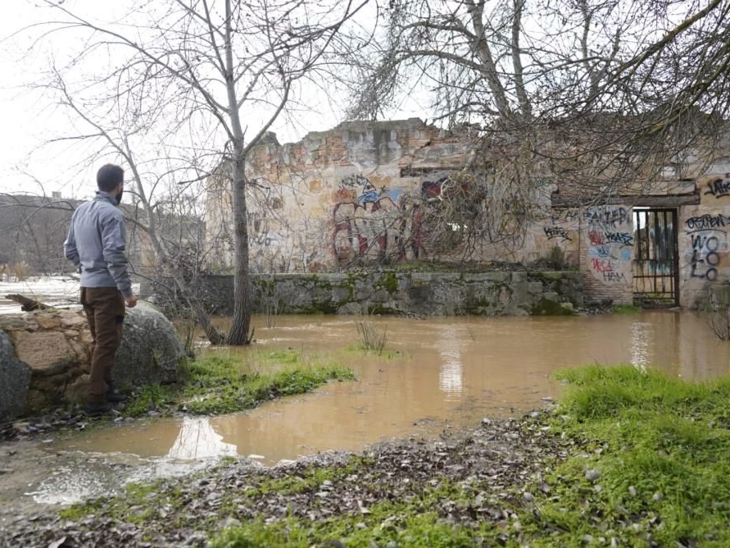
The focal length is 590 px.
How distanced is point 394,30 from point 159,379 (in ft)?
13.4

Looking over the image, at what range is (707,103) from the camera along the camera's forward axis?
499 cm

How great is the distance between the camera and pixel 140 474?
12.3ft

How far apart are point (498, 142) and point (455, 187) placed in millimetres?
6667

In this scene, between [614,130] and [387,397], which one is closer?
[614,130]

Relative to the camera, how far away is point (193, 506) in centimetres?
319

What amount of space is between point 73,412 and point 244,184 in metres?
4.72

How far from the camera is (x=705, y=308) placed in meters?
14.0

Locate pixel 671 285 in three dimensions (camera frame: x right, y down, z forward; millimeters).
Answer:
(8238, 296, 15591)

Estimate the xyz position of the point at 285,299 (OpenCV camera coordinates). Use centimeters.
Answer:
(-194, 61, 1444)

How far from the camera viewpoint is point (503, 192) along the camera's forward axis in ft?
40.4

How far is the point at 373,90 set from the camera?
5.87 metres

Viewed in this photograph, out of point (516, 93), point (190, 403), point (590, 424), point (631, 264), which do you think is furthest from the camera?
point (631, 264)

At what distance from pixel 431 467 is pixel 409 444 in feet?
1.92

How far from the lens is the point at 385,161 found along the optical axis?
52.8 ft

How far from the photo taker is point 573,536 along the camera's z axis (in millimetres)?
2888

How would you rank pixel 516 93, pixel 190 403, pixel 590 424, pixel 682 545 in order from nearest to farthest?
pixel 682 545, pixel 590 424, pixel 190 403, pixel 516 93

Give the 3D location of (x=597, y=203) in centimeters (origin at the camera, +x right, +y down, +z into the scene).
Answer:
(244, -74, 610)

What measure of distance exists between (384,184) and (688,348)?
924cm

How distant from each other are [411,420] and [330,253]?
11604 mm

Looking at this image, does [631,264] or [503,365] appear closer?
[503,365]

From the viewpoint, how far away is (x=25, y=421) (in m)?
4.73

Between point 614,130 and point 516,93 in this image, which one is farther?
point 516,93
